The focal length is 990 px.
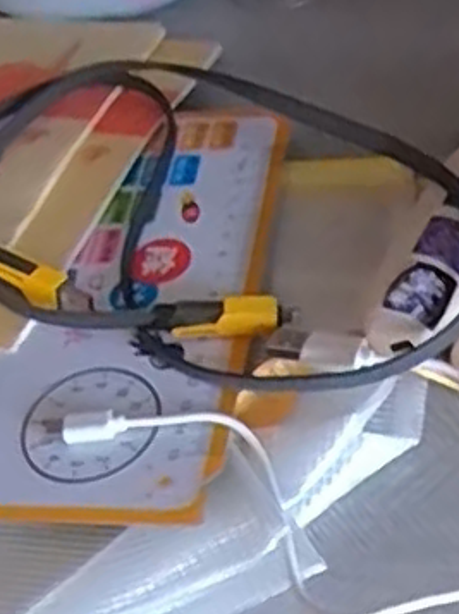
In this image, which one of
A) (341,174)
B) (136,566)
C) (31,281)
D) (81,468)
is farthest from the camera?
(341,174)

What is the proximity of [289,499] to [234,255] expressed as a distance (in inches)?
4.31

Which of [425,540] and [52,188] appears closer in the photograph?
[425,540]

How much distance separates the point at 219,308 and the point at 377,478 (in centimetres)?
7.6

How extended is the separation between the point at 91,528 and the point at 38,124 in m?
0.203

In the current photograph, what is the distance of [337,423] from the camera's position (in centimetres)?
29.6

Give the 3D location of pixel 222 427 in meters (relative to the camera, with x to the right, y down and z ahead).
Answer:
(-0.002, 0.038, 0.309)

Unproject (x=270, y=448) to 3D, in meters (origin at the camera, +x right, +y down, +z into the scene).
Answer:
(0.013, 0.044, 0.305)

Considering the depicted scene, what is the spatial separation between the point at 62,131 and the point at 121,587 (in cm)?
21.8

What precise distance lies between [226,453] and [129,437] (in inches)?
1.27

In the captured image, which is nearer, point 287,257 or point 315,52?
point 287,257

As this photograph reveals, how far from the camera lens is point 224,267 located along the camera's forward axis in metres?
0.363

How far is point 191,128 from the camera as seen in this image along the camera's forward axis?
0.416 m

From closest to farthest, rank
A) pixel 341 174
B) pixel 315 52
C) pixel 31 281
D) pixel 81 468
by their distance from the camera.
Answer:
1. pixel 81 468
2. pixel 31 281
3. pixel 341 174
4. pixel 315 52

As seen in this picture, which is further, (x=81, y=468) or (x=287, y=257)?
(x=287, y=257)

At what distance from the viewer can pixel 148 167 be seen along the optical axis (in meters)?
0.404

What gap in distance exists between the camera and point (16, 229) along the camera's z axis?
0.391 meters

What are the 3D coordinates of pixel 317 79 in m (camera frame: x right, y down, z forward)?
(0.042, -0.109, 0.491)

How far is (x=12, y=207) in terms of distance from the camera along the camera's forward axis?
40.1 cm

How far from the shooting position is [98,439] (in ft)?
1.027

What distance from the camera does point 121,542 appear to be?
0.939ft

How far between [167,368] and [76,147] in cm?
12.9

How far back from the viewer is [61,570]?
28.2cm
